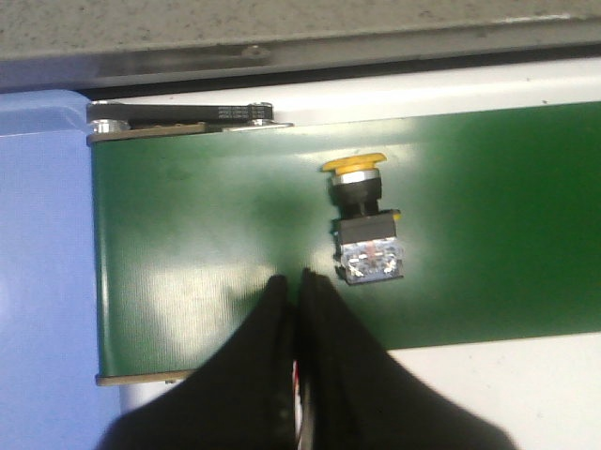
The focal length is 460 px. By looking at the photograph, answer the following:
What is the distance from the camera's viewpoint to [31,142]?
36.3cm

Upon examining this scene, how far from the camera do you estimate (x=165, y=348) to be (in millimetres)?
285

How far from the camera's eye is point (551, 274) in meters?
0.29

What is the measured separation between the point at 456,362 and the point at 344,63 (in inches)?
9.26

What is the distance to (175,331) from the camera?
28.5 cm

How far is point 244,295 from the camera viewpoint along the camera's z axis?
0.29 m

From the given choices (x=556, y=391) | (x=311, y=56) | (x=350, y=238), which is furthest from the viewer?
(x=556, y=391)

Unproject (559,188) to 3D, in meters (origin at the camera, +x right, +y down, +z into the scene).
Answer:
(0.161, -0.010, 0.290)

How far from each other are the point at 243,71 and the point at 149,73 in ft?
0.20

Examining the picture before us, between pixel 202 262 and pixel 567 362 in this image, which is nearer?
pixel 202 262

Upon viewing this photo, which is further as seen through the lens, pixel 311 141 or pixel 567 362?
pixel 567 362

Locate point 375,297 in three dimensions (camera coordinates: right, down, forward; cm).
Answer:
(4.6, 5.8, 28.5)

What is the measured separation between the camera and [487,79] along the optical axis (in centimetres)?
30.9

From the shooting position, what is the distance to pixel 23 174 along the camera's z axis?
0.36m

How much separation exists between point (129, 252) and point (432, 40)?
0.758ft

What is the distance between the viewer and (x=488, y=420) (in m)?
0.35

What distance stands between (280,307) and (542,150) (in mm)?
256

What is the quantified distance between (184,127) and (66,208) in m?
0.13

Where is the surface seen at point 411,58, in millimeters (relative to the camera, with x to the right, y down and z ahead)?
(72, -96, 304)

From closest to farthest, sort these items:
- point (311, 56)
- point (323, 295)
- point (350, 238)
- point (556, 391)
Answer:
point (323, 295), point (350, 238), point (311, 56), point (556, 391)

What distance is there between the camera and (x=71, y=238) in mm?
356

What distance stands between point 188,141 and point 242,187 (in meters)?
0.05

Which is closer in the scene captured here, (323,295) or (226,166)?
(323,295)
